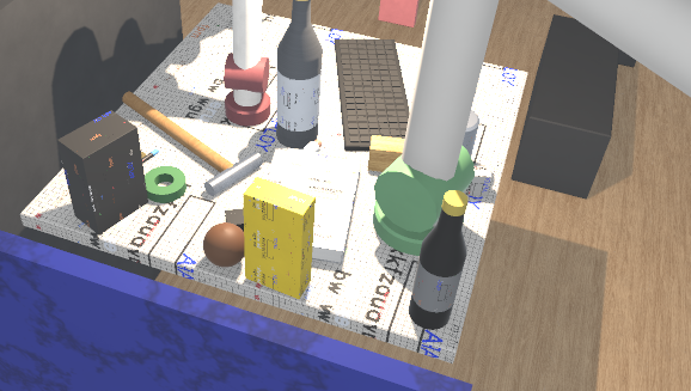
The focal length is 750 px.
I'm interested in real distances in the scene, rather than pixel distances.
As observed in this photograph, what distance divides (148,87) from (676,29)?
0.99m

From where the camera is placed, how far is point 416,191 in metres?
1.09

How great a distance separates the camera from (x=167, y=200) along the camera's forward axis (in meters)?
1.21

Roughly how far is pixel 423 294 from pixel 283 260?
0.653ft

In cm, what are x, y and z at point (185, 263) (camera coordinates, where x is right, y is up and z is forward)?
(-24.2, -10.4, 112.7)

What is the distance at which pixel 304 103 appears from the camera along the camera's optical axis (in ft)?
4.17

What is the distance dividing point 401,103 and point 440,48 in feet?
1.58

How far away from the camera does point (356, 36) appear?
162.6 centimetres

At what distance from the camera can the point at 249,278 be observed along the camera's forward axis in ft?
3.64

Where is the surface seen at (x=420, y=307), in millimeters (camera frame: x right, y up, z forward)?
(103, -156, 1052)

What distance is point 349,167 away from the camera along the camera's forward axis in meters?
1.27

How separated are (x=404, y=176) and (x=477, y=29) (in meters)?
0.26

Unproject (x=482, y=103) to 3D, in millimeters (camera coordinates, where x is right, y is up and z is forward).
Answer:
(269, 181, 1477)

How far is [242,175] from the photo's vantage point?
125.7 centimetres

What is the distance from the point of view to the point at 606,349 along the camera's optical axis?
200.1 centimetres

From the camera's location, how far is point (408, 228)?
3.771 feet
